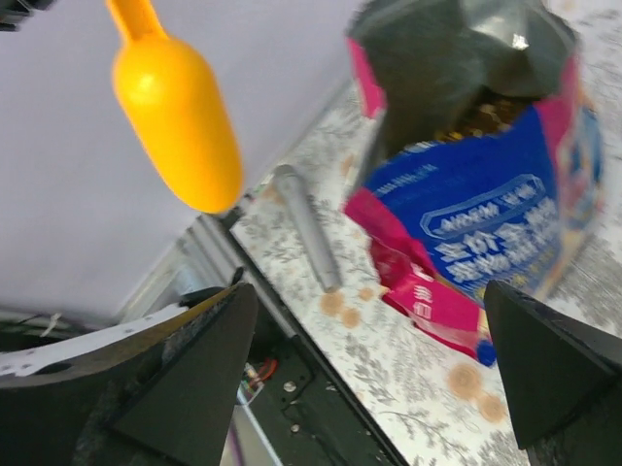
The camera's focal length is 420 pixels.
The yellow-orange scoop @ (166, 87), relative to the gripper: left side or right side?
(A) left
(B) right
(A)
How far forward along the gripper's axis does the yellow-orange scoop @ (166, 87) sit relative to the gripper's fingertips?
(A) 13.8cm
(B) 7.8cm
(A)
